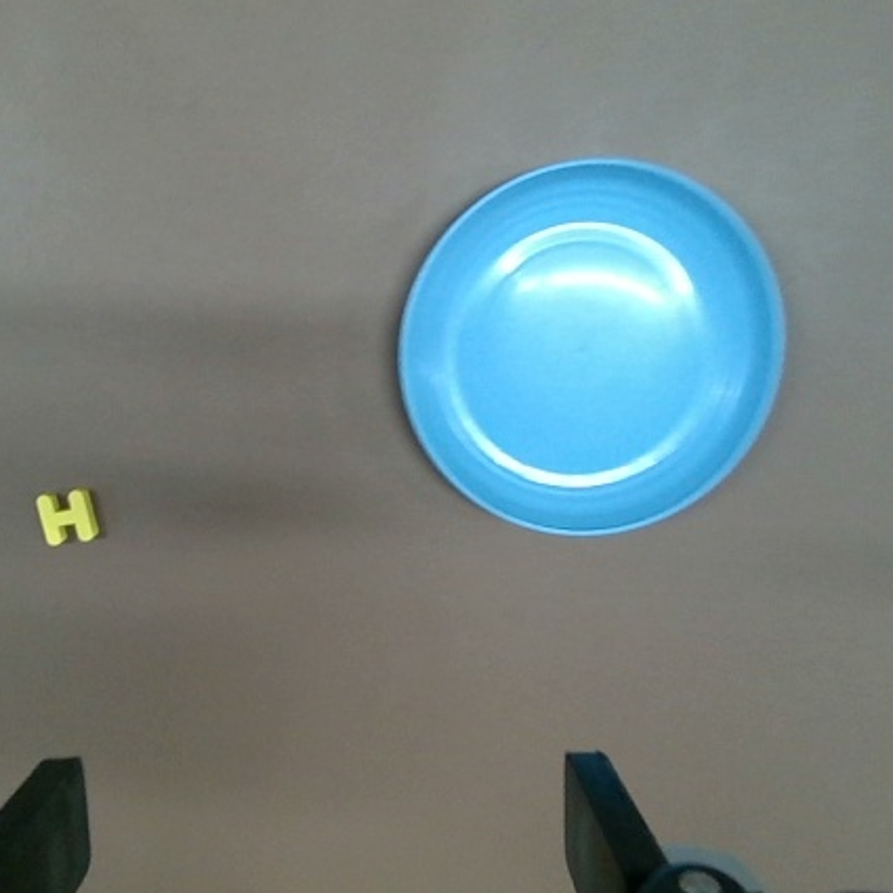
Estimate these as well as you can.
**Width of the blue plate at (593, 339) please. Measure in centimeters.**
roughly 19.9 centimeters

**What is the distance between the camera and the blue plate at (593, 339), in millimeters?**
roughly 442 millimeters

